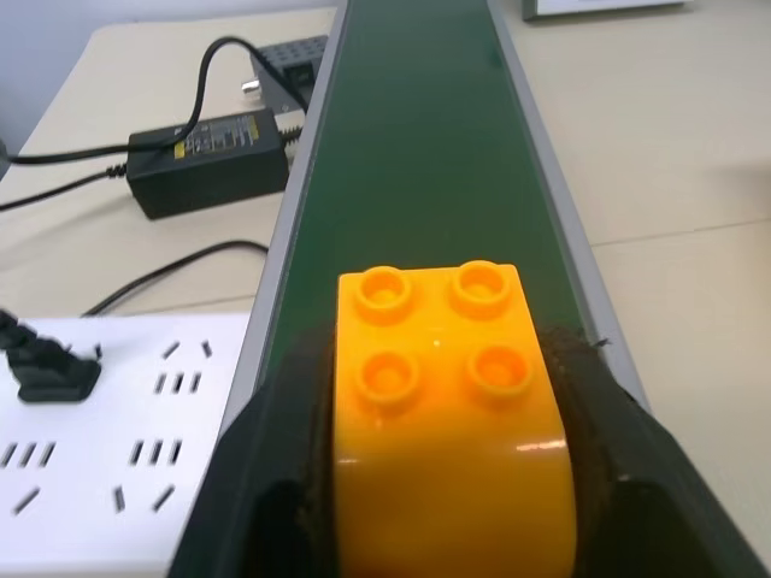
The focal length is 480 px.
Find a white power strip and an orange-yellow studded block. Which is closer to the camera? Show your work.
White power strip: at (96, 458), depth ≈ 17.2 cm
Orange-yellow studded block: at (448, 410), depth ≈ 6.6 cm
Comparison: 6.6 < 17.2
Closer: orange-yellow studded block
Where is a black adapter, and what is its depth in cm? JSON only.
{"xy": [206, 170], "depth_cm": 28.8}
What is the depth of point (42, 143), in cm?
36.9
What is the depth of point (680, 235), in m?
0.263
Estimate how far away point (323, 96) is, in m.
0.225
